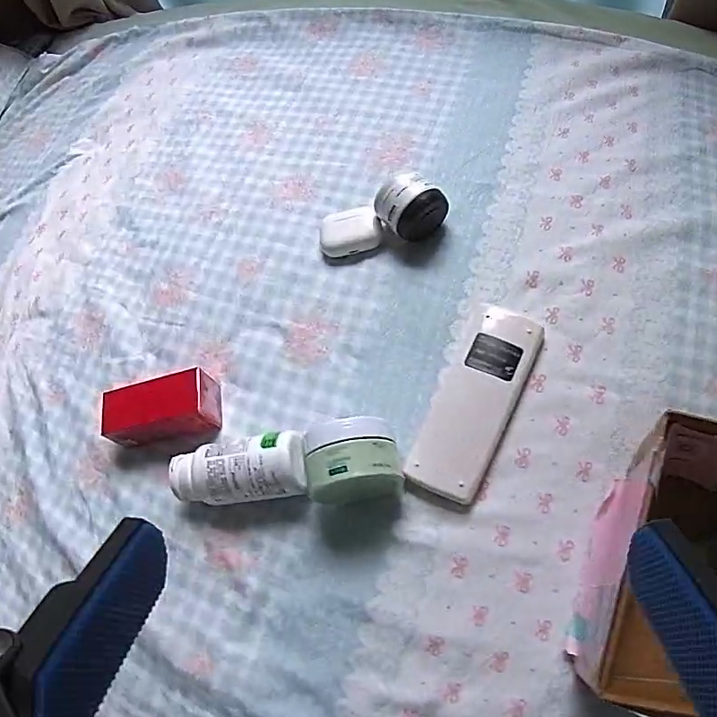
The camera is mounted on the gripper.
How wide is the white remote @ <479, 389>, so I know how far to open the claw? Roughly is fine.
0.06 m

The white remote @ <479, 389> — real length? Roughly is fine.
0.15 m

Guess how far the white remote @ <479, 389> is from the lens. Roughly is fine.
0.41 m

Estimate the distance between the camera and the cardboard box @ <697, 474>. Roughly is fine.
0.35 m

